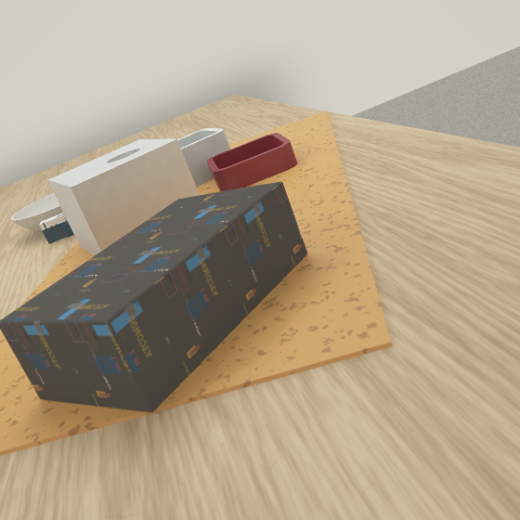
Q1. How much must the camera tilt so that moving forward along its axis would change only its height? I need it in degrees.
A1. 70

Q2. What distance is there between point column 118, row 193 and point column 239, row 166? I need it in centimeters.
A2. 12.1

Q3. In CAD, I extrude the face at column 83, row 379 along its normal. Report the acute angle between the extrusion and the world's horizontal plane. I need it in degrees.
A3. 0

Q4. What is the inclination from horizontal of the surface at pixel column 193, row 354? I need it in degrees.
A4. 90

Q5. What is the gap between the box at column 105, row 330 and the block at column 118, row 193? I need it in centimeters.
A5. 11.5

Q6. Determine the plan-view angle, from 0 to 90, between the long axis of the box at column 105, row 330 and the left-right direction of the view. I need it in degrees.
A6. 57

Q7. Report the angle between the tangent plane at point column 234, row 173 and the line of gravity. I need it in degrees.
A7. 0

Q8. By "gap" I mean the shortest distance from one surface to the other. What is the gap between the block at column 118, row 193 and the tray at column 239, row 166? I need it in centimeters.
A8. 3.3

